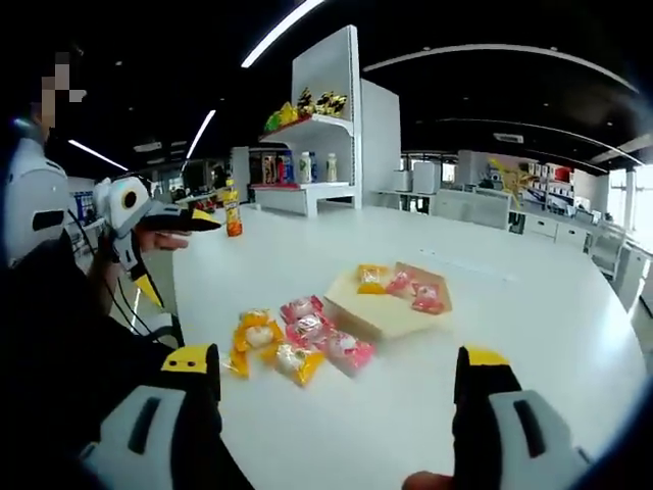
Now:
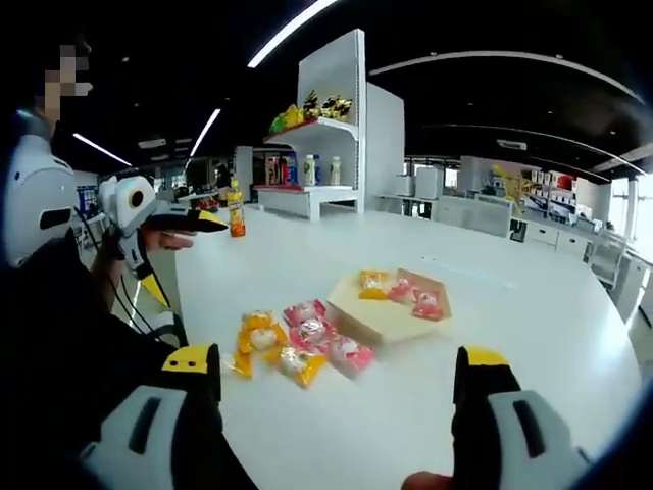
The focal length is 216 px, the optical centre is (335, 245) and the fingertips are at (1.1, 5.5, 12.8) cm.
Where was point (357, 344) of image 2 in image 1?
[356, 340]
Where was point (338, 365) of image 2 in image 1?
[336, 362]
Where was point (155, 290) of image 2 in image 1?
[149, 290]
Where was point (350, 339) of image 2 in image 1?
[348, 335]
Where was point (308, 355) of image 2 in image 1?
[305, 352]
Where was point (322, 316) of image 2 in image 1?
[320, 312]
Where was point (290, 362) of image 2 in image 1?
[287, 361]
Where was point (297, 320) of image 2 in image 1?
[294, 316]
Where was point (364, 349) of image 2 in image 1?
[363, 345]
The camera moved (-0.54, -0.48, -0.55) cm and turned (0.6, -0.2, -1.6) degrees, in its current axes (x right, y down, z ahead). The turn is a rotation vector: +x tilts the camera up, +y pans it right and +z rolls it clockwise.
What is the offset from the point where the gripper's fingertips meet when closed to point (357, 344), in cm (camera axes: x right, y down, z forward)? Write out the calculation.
In image 1: (356, 340)
Lens distortion: small
Corrected for the turn = (356, 340) rotated by (-0.6, 0.2, 1.6) degrees = (354, 343)
Shift in x = 354 - 357 = -3 px, too small to triangulate
Estimated depth: about 25.3 cm
Right of the camera: about 2.8 cm
Down from the camera: about 12.6 cm
From the fingertips = (right, down, depth) - fingertips = (2.8, 12.6, 25.3) - (1.1, 5.5, 12.8) = (1.7, 7.1, 12.5) cm
Between the fingers? no
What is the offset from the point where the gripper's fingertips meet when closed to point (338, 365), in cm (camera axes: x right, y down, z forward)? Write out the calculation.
In image 1: (336, 362)
Lens distortion: too large to triangulate
Estimated depth: about 23.5 cm
Right of the camera: about 0.3 cm
Down from the camera: about 14.8 cm
From the fingertips = (right, down, depth) - fingertips = (0.3, 14.8, 23.5) - (1.1, 5.5, 12.8) = (-0.8, 9.3, 10.7) cm
Between the fingers? no
